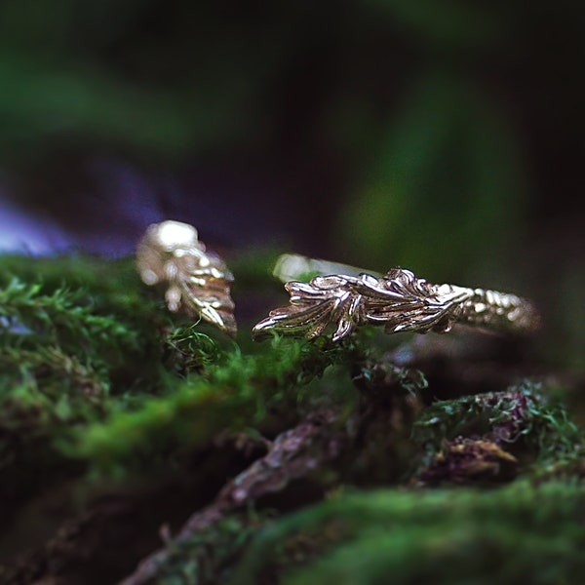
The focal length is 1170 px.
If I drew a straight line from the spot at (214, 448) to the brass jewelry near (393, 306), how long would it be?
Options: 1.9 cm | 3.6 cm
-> 1.9 cm
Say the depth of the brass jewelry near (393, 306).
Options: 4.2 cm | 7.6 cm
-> 7.6 cm
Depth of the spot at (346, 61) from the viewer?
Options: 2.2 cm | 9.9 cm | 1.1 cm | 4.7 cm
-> 9.9 cm
